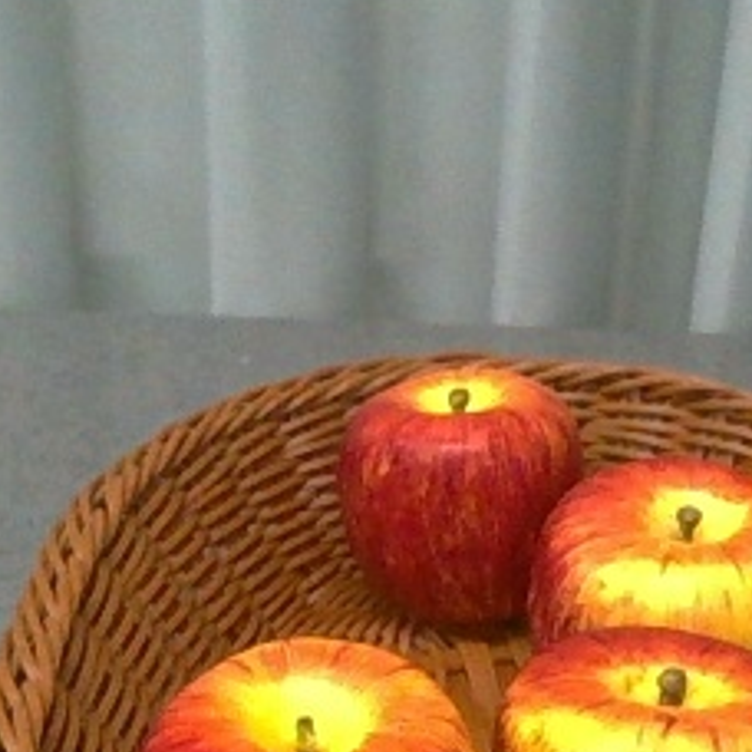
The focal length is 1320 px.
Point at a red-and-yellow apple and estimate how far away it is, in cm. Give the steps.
Pixel: (463, 456)
Opposite edges: (398, 605), (497, 368)
Apparent size = √((497 - 398)² + (605 - 368)²) = 257 px
Actual size ≈ 7.3 cm
Distance from the camera = focal length · actual size / apparent size = 1320 · 7.3 / 257 = 37.5 cm
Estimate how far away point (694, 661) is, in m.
0.270
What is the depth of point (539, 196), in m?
0.629
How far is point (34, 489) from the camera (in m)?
0.485
